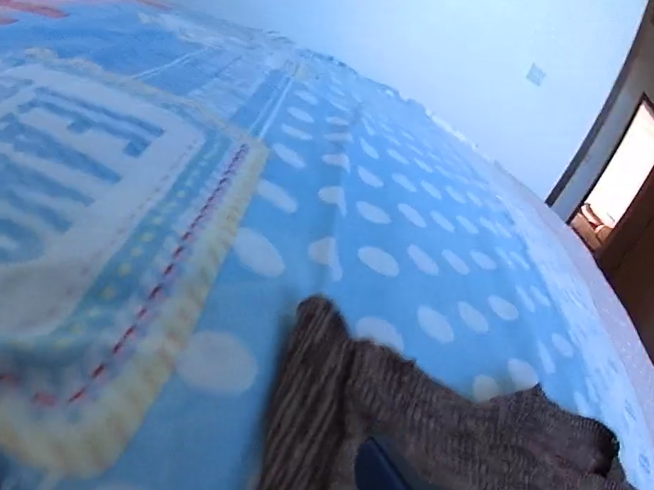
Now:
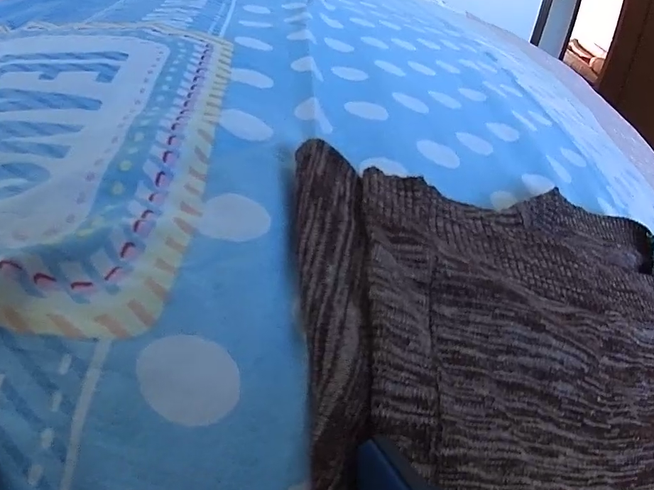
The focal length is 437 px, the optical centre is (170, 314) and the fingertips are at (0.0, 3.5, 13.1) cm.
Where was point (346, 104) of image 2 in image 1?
[361, 250]
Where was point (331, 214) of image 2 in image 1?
[316, 389]
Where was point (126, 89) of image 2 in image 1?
[150, 171]
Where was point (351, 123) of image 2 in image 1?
[360, 272]
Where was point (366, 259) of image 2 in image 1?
[336, 452]
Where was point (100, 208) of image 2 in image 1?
[85, 310]
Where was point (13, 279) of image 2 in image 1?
out of view
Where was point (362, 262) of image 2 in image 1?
[330, 454]
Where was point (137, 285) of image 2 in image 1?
[100, 419]
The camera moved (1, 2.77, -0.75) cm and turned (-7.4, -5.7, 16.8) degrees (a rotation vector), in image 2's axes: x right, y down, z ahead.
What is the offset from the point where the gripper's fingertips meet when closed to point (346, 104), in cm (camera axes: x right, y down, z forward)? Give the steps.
Match in image 1: (361, 250)
Lens distortion: too large to triangulate
Depth ≈ 24.3 cm
Right of the camera ≈ 11.5 cm
Down from the camera ≈ -13.6 cm
Offset = (right, down, depth) − fingertips = (11.5, -13.6, 24.3) − (0.0, 3.5, 13.1) = (11.5, -17.1, 11.2) cm
Between the fingers? no
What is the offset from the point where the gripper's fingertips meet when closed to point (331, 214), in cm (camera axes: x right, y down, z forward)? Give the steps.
Match in image 1: (316, 389)
Lens distortion: too large to triangulate
Depth ≈ 15.8 cm
Right of the camera ≈ 6.3 cm
Down from the camera ≈ -3.9 cm
Offset = (right, down, depth) − fingertips = (6.3, -3.9, 15.8) − (0.0, 3.5, 13.1) = (6.3, -7.4, 2.7) cm
Between the fingers? no
